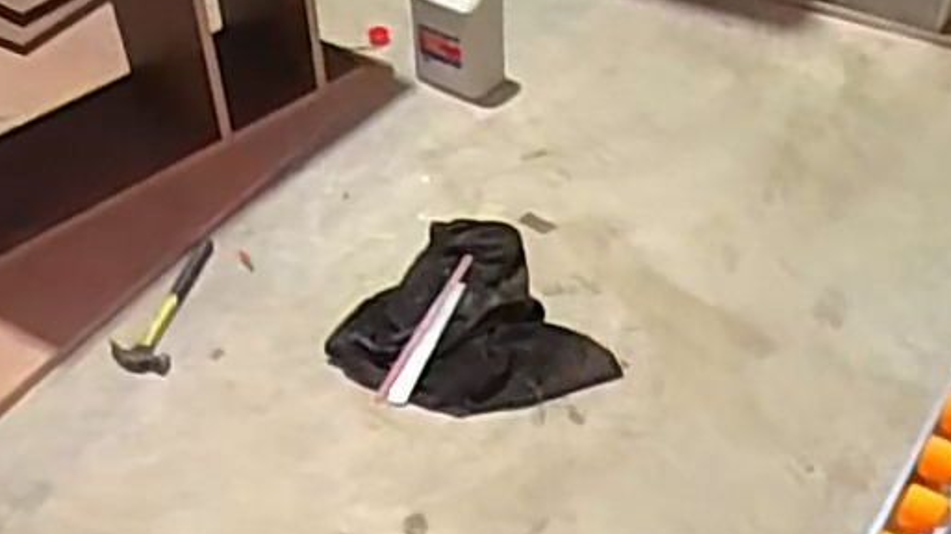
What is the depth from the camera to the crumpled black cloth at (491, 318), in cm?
188.5
